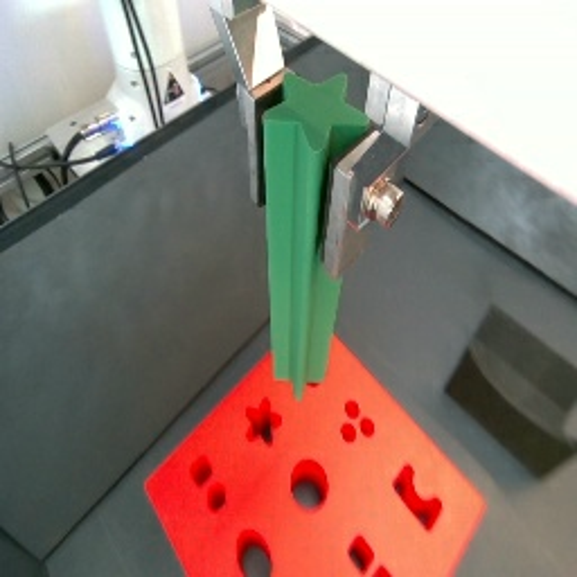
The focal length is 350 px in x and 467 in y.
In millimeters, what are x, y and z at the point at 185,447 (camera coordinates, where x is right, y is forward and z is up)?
(-95, 350, -117)

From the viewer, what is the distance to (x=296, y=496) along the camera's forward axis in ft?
1.197

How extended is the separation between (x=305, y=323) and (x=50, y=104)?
836mm

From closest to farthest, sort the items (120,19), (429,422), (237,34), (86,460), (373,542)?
(237,34), (373,542), (86,460), (429,422), (120,19)

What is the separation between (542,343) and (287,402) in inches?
12.38

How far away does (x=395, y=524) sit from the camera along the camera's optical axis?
0.316m

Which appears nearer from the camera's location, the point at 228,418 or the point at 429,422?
the point at 228,418

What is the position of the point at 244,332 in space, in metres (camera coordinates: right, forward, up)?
(-0.048, 0.458, -0.040)

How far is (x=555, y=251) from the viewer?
501 millimetres

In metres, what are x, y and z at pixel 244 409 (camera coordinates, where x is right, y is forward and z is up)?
(-0.039, 0.369, -0.093)

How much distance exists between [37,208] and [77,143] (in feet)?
1.077

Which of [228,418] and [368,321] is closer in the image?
[228,418]

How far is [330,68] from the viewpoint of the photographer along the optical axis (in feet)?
1.720

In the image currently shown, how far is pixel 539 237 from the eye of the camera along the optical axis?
1.676ft

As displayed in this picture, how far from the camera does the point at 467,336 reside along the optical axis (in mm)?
469

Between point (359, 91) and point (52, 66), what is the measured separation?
0.636 m

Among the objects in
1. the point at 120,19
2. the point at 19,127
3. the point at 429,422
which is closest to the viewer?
the point at 429,422

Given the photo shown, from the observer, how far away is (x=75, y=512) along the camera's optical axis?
35.8cm

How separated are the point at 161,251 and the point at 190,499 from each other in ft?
0.659

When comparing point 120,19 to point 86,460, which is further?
point 120,19

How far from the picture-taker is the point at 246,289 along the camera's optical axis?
0.459 m

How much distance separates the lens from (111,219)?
0.372 m

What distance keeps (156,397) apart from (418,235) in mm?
423
